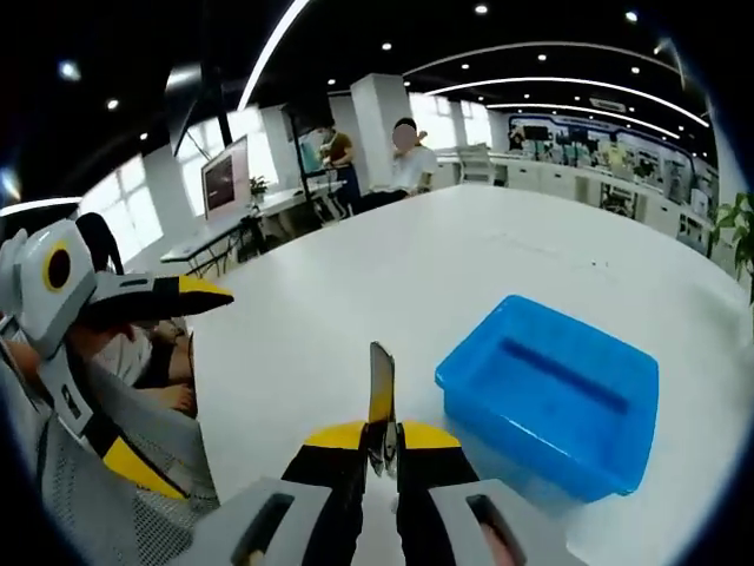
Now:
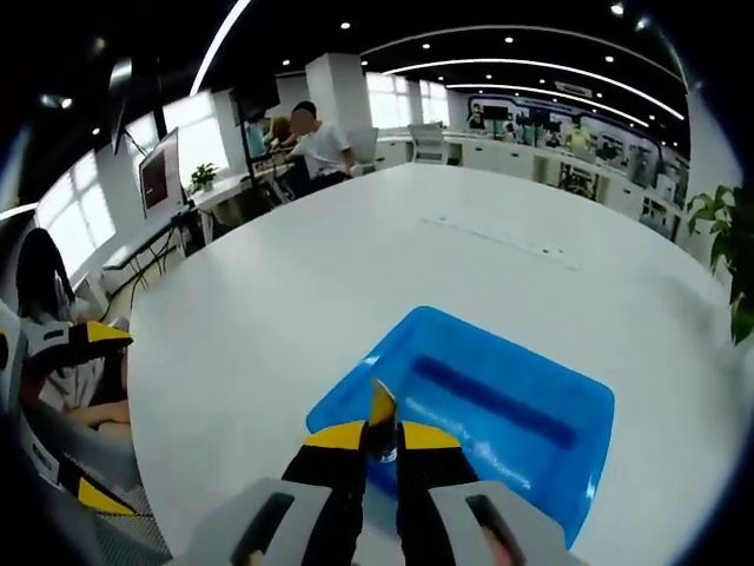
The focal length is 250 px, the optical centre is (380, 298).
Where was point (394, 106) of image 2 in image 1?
[438, 127]
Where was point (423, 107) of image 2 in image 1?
[466, 128]
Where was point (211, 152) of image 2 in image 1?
[262, 166]
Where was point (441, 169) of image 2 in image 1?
[491, 190]
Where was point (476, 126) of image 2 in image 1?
[517, 147]
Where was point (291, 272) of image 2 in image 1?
[373, 275]
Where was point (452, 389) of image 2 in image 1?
[532, 367]
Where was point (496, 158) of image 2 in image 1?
[540, 179]
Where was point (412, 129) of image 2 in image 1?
[459, 150]
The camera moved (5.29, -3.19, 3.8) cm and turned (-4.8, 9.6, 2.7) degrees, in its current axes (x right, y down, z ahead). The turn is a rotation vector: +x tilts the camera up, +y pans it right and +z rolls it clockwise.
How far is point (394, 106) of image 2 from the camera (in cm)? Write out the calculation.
Same point in image 1: (438, 127)
Lens distortion: too large to triangulate
Depth by eye ≈ 419.9 cm
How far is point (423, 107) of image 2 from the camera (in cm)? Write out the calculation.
Same point in image 1: (466, 128)
Lens distortion: too large to triangulate
Depth by eye ≈ 457.0 cm
